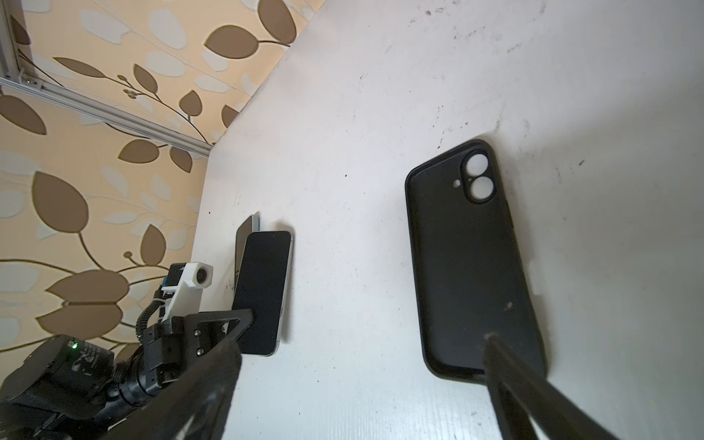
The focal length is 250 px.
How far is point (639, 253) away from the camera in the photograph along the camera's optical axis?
122mm

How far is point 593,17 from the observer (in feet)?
0.510

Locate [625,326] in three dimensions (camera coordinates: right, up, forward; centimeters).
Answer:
(12.9, -5.1, 12.0)

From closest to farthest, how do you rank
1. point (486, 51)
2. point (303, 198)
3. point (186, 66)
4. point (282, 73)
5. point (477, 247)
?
point (477, 247), point (486, 51), point (303, 198), point (282, 73), point (186, 66)

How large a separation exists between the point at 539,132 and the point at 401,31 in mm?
198

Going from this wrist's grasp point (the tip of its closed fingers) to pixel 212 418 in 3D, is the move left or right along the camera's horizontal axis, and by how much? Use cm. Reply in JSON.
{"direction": "left", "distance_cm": 4.8}

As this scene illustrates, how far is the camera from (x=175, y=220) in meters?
0.769

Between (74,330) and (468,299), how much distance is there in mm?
870

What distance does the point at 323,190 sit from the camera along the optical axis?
1.051 feet

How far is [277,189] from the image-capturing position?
41.5 cm

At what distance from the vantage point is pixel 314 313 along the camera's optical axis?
0.283 m

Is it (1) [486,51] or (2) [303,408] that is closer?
(1) [486,51]

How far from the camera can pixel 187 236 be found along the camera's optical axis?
30.82 inches

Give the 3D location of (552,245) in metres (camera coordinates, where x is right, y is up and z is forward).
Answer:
(0.113, -0.017, 0.146)

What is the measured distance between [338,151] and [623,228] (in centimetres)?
26.3

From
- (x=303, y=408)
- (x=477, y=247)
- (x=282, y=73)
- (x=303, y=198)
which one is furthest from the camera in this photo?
(x=282, y=73)

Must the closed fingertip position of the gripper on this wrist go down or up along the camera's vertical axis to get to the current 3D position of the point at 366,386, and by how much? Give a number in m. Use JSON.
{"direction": "down", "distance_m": 0.091}

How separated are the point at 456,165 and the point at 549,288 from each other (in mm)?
98

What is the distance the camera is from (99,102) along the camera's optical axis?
0.678 meters

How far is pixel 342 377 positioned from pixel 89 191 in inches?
32.86

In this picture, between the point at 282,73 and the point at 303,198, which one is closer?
the point at 303,198

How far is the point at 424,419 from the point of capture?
17.6cm

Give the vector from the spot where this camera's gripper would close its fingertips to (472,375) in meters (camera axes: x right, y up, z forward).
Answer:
(0.072, -0.046, 0.063)

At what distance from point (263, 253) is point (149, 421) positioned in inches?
12.11

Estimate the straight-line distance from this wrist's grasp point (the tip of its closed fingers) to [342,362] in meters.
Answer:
0.168

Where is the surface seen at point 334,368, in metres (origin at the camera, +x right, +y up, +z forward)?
(-0.027, -0.143, 0.245)
